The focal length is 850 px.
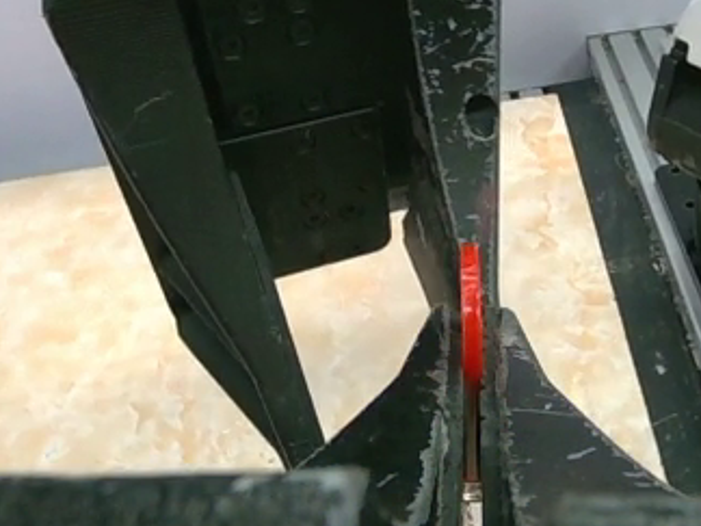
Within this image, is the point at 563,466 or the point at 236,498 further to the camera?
the point at 563,466

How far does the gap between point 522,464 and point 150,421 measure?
48.8 cm

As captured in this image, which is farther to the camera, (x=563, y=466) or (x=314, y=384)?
(x=314, y=384)

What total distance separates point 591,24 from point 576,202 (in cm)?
23.9

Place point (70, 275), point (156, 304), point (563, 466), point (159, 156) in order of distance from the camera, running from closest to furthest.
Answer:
point (563, 466) < point (159, 156) < point (156, 304) < point (70, 275)

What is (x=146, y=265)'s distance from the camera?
66.4cm

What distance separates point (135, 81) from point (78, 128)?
0.73 meters

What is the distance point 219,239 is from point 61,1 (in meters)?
0.05

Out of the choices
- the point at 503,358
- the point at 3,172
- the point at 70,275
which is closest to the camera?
the point at 503,358

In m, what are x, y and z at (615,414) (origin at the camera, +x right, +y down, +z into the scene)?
(0.149, 0.085, 0.463)

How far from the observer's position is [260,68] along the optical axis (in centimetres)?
17.4

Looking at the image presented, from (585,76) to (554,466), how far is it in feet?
2.49

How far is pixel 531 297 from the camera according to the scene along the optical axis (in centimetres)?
54.3

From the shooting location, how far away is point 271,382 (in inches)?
6.70

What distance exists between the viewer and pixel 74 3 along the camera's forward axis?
0.15 metres

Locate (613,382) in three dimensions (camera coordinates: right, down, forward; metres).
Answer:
(0.153, 0.069, 0.479)

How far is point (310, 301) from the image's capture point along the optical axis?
0.59m

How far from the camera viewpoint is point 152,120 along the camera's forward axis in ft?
0.52

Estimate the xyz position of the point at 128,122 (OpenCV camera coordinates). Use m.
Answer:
(-0.039, -0.025, 0.158)

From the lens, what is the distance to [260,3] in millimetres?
165

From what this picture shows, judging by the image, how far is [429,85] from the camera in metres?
0.16
